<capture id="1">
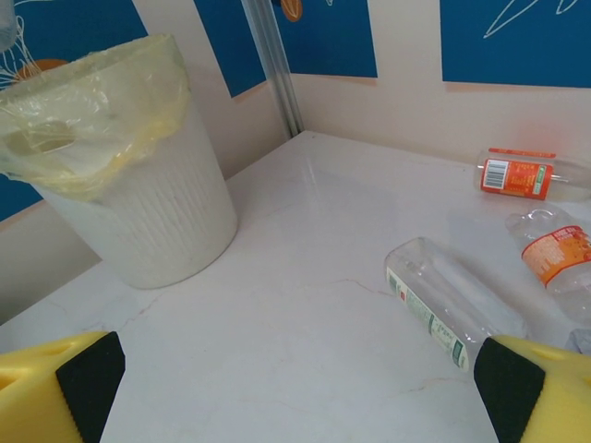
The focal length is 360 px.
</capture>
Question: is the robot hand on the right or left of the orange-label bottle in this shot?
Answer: left

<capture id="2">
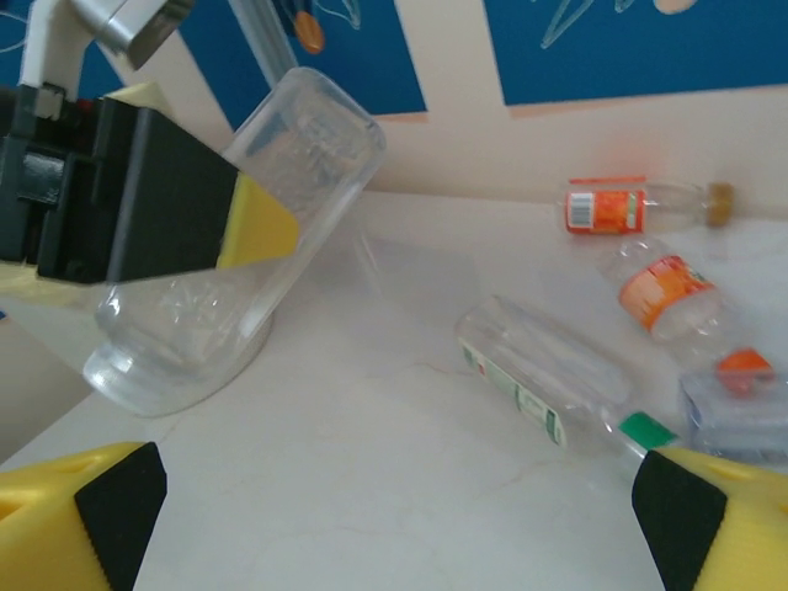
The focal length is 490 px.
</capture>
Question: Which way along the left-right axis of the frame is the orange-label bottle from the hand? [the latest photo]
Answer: right

